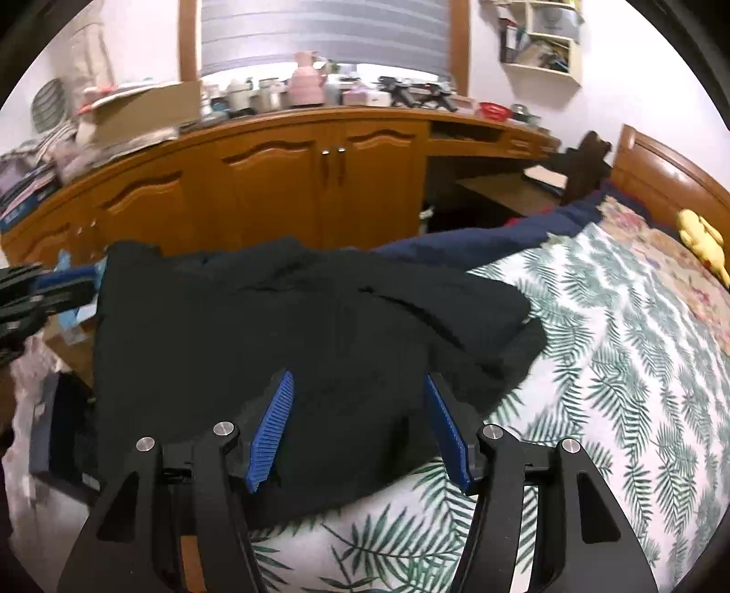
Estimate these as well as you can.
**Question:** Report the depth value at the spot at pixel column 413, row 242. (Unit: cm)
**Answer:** 50.3 centimetres.

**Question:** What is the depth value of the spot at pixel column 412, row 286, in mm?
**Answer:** 244 millimetres.

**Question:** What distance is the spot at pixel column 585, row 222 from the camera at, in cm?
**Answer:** 69.0 centimetres.

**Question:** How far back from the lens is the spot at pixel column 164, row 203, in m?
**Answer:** 0.597 metres.

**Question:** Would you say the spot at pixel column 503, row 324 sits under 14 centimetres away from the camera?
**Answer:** No.

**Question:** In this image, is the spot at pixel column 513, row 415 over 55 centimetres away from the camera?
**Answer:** No.

